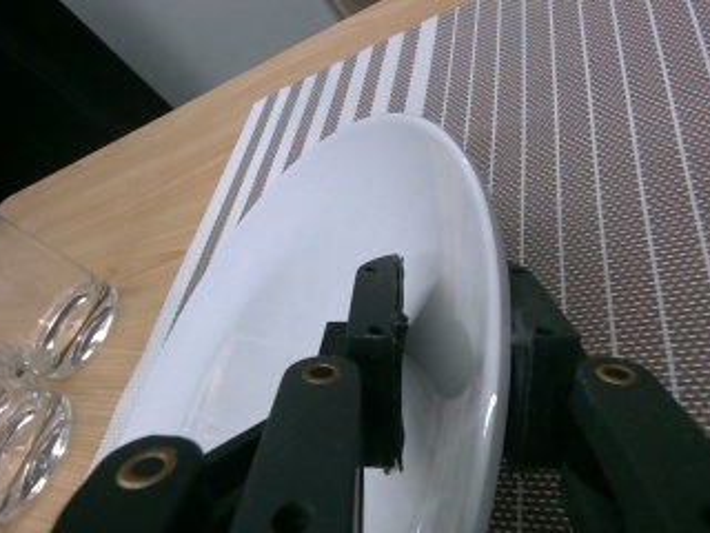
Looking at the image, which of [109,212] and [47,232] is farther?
[47,232]

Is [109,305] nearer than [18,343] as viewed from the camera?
No

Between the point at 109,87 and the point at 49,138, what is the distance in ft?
0.759

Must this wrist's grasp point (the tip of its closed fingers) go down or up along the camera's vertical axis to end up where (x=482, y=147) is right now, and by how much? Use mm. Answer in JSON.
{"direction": "up", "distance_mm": 55}

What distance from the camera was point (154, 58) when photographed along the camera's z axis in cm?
169.5

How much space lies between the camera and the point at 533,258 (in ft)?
0.498

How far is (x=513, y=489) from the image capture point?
0.114 m

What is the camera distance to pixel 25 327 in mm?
269

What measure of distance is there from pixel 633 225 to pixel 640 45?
0.275ft

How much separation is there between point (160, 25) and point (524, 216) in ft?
5.697

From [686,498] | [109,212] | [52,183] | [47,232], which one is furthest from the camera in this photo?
[52,183]

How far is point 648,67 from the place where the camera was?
0.165 metres

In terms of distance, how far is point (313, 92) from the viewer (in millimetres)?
311

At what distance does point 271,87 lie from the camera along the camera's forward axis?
354 millimetres

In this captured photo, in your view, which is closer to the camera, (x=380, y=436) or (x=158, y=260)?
(x=380, y=436)

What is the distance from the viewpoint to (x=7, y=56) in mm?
1370

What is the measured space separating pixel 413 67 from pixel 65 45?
150.6 centimetres

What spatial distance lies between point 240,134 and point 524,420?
311mm

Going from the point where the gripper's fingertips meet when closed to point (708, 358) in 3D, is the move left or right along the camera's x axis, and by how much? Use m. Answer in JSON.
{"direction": "right", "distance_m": 0.067}

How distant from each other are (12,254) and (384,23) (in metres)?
0.249

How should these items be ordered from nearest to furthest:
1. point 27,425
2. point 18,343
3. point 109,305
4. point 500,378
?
1. point 500,378
2. point 27,425
3. point 18,343
4. point 109,305

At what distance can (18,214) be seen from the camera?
57.5 centimetres

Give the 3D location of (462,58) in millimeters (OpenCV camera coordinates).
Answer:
(54, -104, 236)

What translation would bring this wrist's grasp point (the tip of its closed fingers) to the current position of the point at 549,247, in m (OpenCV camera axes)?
(0.044, -0.013, 0.039)

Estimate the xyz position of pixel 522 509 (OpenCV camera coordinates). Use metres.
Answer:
(0.040, 0.059, 0.112)

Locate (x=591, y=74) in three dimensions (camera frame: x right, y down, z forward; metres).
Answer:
(0.093, -0.075, 0.180)

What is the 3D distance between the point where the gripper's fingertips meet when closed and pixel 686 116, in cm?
11.0
